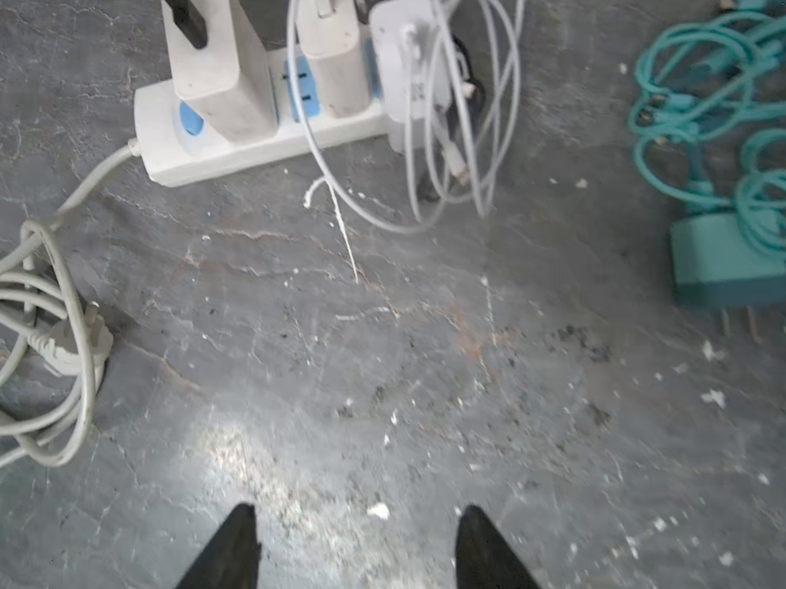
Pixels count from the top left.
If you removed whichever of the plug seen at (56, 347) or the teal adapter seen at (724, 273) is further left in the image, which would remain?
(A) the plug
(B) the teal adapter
B
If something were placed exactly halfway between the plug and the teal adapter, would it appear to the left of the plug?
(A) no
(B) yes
A
